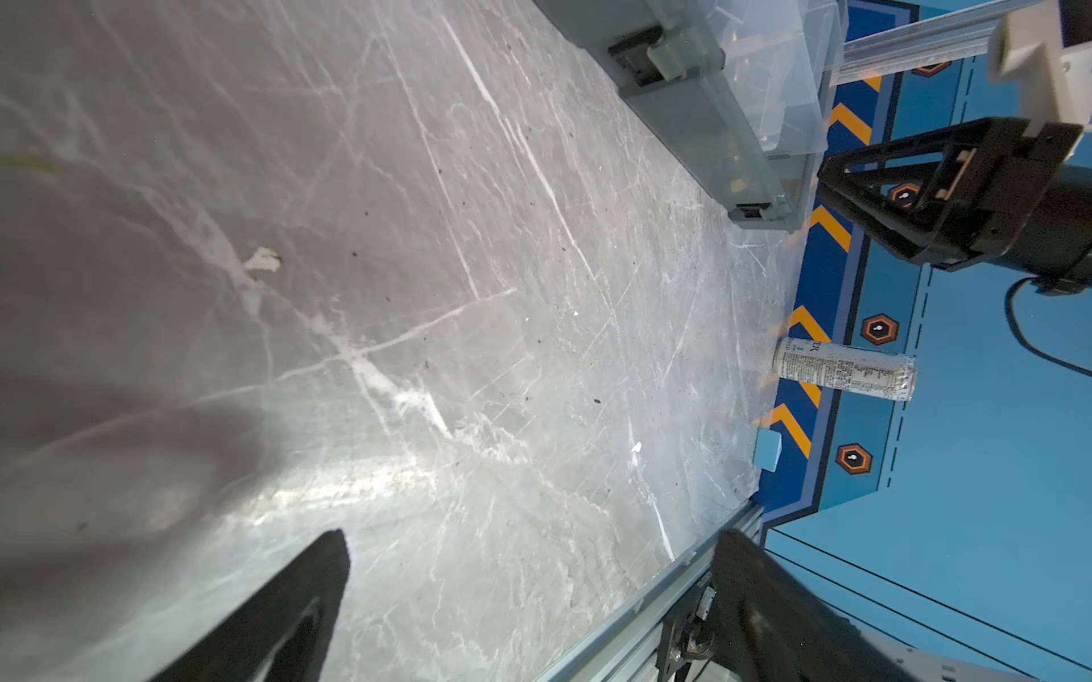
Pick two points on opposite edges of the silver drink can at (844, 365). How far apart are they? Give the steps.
Physical span ≈ 5.6 cm
Edges: (841, 390), (848, 346)
Span in the image = √((848 - 841)² + (390 - 346)²) = 45 px
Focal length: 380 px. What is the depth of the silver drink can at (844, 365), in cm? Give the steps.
Depth = focal length × physical span / span in the image = 380 × 5.6 / 45 = 47.3 cm
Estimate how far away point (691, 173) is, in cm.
26.6
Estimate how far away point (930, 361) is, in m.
0.56
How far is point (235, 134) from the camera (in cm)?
9.2
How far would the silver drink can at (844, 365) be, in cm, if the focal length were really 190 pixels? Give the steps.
Depth = focal length × physical span / span in the image = 190 × 5.6 / 45 = 23.6 cm
